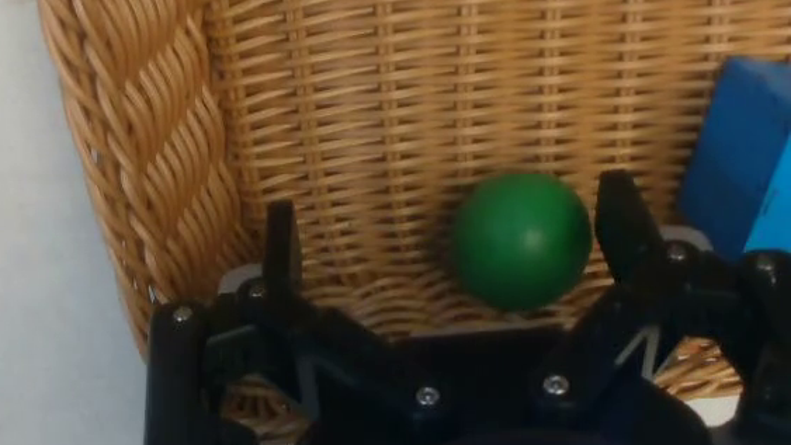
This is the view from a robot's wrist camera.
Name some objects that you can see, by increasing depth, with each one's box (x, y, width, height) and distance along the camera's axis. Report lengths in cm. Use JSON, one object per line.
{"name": "blue box", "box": [679, 58, 112, 202], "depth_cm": 24.4}
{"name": "green ball", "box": [452, 174, 139, 136], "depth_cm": 24.8}

